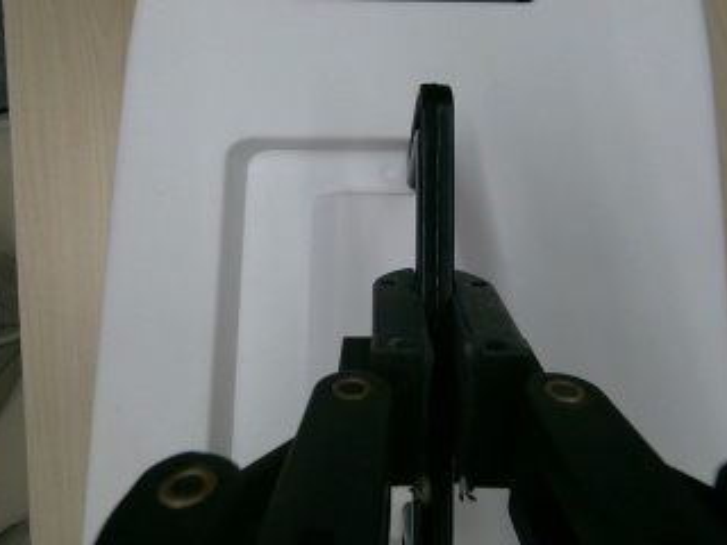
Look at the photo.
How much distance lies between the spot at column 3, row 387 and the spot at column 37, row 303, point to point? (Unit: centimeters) About 12.7 centimeters.
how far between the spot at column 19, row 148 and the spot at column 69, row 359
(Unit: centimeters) About 15.0 centimeters.
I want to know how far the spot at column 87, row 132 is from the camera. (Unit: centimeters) About 34.5 centimeters.
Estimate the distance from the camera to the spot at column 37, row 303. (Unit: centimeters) About 32.0 centimeters.
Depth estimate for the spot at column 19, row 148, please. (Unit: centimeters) About 34.0 centimeters.
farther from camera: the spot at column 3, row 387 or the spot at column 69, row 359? The spot at column 3, row 387.
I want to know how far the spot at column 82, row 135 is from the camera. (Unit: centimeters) About 34.5 centimeters.
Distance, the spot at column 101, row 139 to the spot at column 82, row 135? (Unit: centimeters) About 1.3 centimeters.
